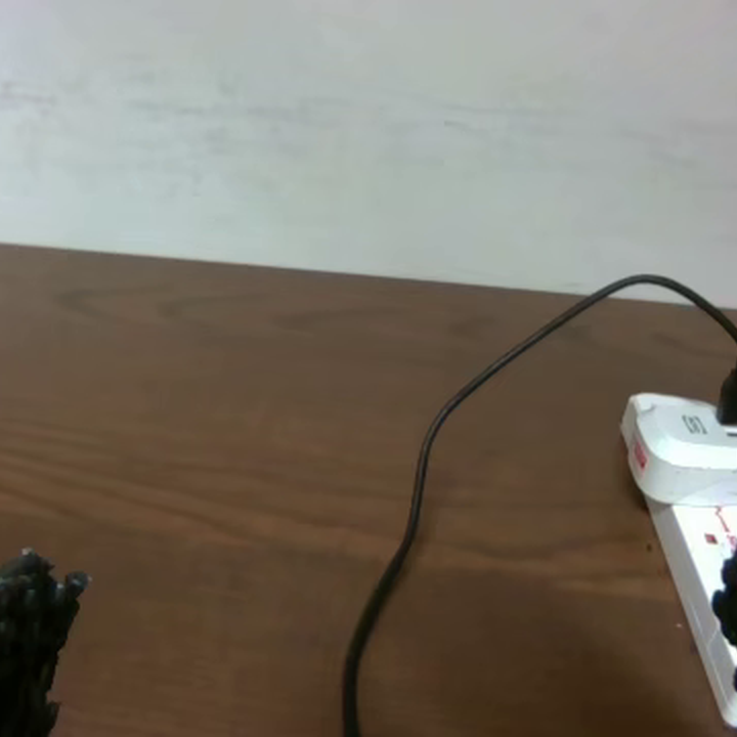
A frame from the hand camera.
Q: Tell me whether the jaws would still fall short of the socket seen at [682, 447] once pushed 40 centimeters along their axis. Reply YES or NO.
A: NO
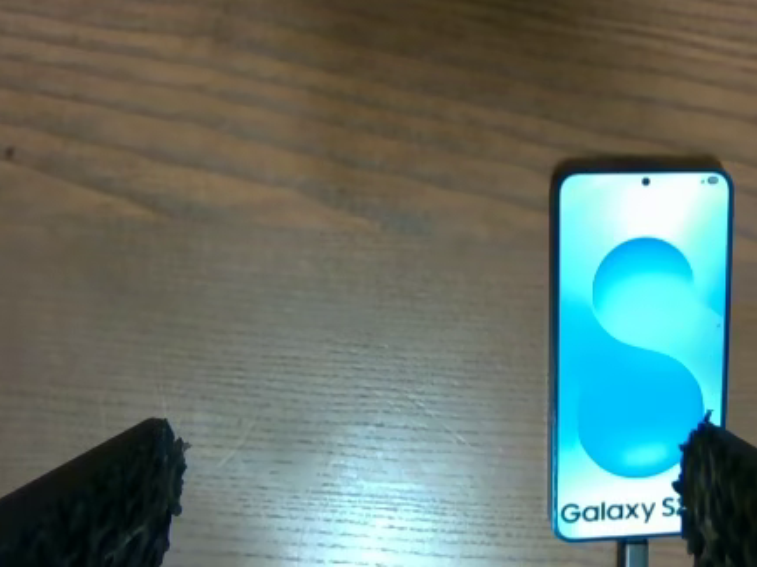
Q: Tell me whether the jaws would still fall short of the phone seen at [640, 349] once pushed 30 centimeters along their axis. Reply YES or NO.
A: NO
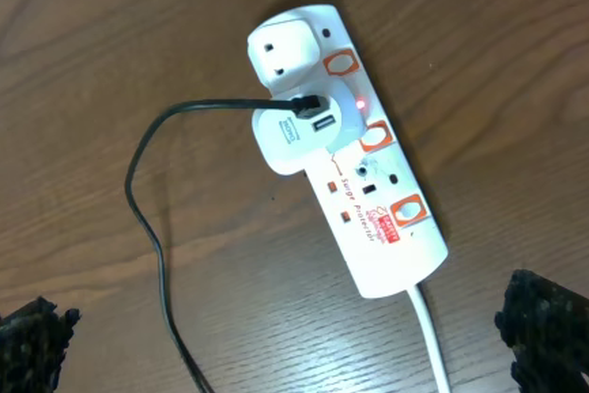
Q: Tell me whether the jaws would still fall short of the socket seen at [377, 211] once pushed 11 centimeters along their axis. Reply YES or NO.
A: YES
